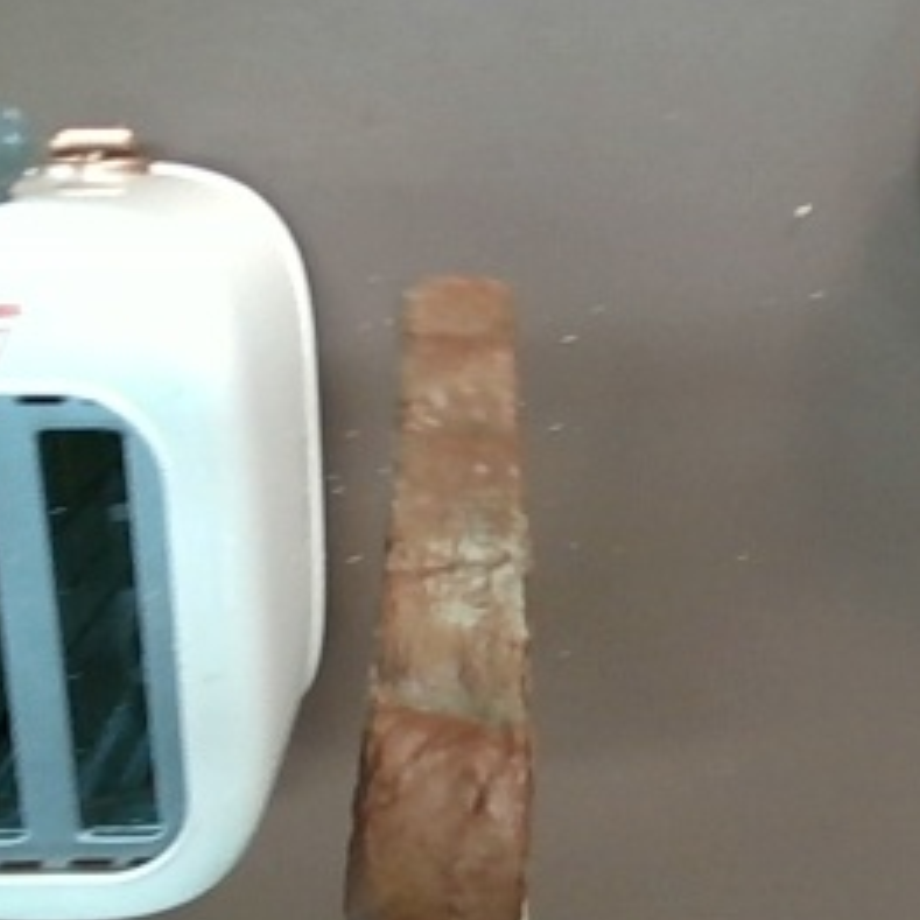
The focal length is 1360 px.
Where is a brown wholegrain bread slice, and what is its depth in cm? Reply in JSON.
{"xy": [439, 816], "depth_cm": 13.6}
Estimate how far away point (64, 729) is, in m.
0.404
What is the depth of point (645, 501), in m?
0.558
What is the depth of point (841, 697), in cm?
58.8
